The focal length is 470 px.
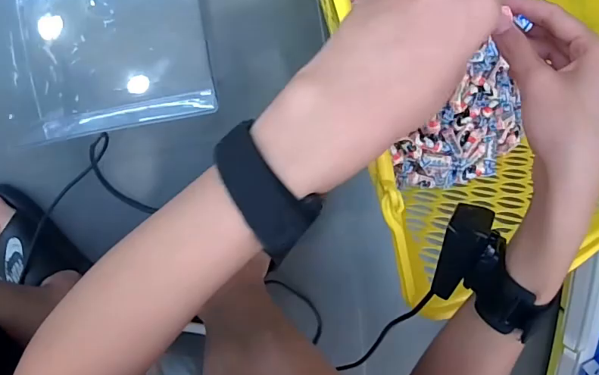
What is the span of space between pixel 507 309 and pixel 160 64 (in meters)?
0.445

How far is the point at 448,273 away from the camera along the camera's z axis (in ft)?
1.067

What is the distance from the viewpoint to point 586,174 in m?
0.235

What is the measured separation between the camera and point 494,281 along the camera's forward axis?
28.6 cm

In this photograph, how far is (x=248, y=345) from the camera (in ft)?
1.032

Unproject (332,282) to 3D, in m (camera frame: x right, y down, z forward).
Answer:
(0.047, 0.136, 0.658)

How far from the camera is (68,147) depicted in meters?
0.522

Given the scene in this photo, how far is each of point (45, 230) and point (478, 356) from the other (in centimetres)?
49.7

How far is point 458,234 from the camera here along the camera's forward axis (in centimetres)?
30.7

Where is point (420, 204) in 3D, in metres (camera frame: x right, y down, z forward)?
(0.142, 0.021, 0.536)

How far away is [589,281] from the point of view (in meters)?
0.594

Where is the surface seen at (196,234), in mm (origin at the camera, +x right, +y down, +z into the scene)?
(-49, 23, 218)

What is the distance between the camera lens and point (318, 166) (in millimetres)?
216

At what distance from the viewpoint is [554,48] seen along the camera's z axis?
0.967ft
